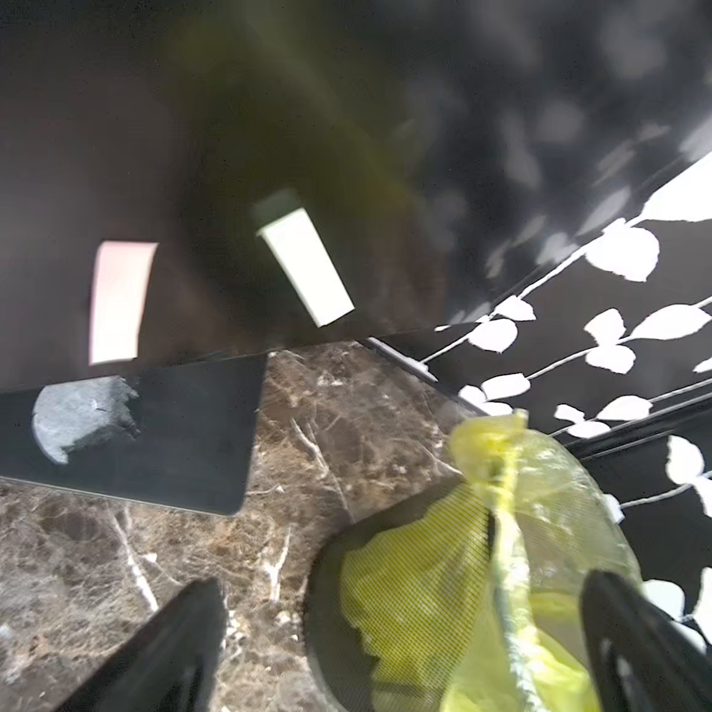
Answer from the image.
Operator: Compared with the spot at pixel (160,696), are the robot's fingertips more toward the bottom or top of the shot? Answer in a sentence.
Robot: The robot's fingertips are nearer the top of the shot than the spot at pixel (160,696).
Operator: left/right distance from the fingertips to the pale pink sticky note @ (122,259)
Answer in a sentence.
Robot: The left/right displacement of the pale pink sticky note relative to the tool tip is 11.8 cm to the left.
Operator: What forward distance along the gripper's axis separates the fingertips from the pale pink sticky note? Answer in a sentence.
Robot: The along-axis distance from the fingertips to the pale pink sticky note works out to 11.8 cm.
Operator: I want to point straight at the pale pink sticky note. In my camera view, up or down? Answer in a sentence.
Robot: In the camera picture, the vertical way to aim at the pale pink sticky note is up.
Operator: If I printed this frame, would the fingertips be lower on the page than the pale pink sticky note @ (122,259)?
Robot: Yes.
